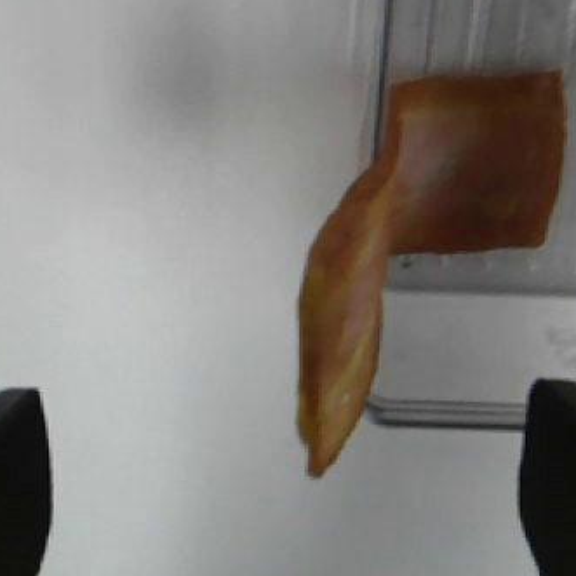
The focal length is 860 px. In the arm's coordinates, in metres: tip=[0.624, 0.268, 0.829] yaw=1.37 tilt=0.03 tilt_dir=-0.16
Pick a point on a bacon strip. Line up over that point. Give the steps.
Bacon strip: at (465, 171)
Going straight down, the gripper lands at: (280, 399)
Offset right in the picture ≈ 0.045 m
Offset up in the picture ≈ 0.009 m
Picture right, in the arm's axes = (cos(yaw), sin(yaw)) = (cos(1.37), sin(1.37)) = (0.199, 0.980)
Picture up, in the arm's axes = (-sin(yaw), cos(yaw)) = (-0.980, 0.199)
Move = offset right × picture right + offset up × picture up = 0.045 × (0.199, 0.980) + 0.009 × (-0.980, 0.199) = (0.000, 0.046) m
Target = tip + move = (0.624, 0.268) + (0.000, 0.046) = (0.624, 0.314) m
Distance to move = √(0.000² + 0.046²) = 0.046 m
Lined up to begin with (within 0.02 m)? 0.046 ≥ 0.02, so no
